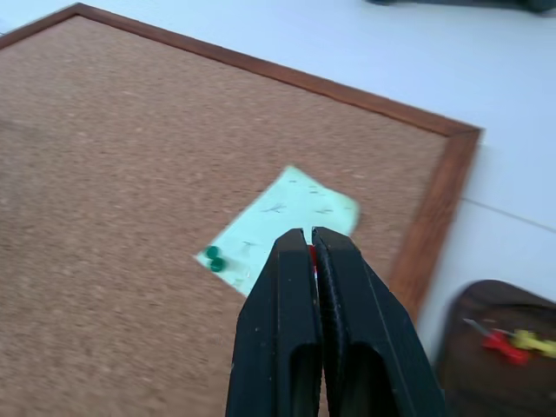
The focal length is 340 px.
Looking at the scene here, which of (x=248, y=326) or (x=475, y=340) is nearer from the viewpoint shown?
(x=248, y=326)

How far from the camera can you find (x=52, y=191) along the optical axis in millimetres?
188

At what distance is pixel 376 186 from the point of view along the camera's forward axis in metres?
0.190

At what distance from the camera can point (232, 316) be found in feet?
0.475

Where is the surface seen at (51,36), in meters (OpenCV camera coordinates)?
(-0.198, -0.155, 0.301)

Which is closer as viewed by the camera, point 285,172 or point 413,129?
point 285,172

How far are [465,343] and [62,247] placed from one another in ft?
0.617

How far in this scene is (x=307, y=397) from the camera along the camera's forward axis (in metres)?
0.062

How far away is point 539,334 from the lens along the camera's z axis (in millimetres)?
141

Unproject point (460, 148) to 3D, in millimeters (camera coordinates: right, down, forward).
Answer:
(114, -36, 205)

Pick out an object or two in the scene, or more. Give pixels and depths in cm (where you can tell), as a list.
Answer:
- red pushpin [312, 254]
- green pushpin [212, 254]: 15.3 cm
- dark brown tray [486, 347]: 13.7 cm

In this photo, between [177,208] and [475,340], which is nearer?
[475,340]

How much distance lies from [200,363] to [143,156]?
0.126 meters

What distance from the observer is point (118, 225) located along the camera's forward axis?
17.4cm

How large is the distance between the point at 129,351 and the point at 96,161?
0.119 meters

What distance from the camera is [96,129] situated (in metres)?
0.221

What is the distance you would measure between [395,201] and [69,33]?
0.318 m

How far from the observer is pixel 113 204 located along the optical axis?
0.182 m
